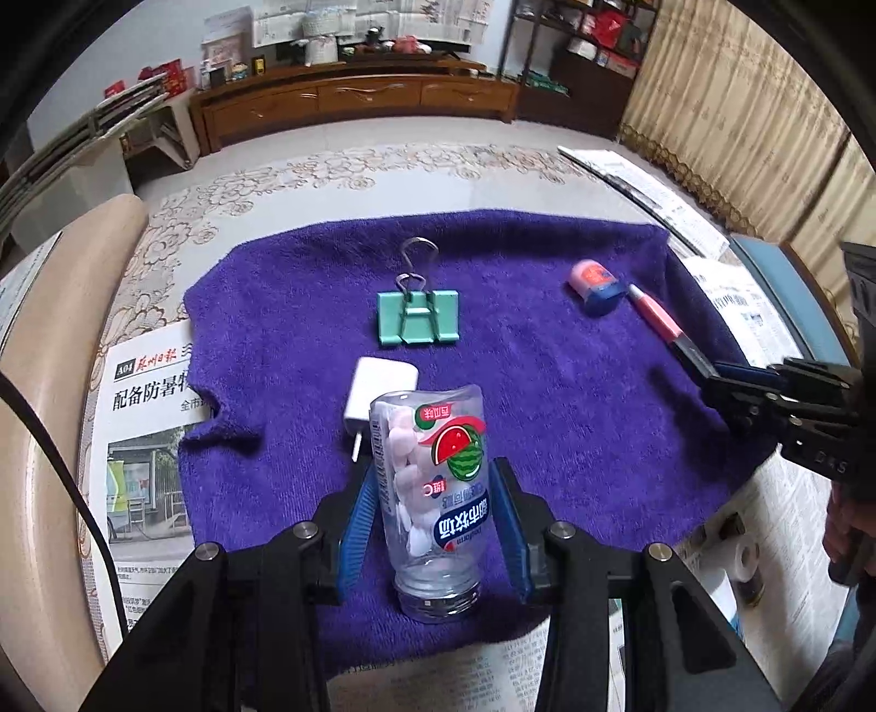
Moving the newspaper located at (147, 406) only sideways to close the gap with the bottle located at (427, 438), does it go left or right?
A. right
B. left
Answer: A
Suppose the newspaper located at (147, 406) and the bottle located at (427, 438) swapped spots. In the image, which side of the newspaper located at (147, 406) would the bottle located at (427, 438) then be on: left or right?
A. left
B. right
Answer: A
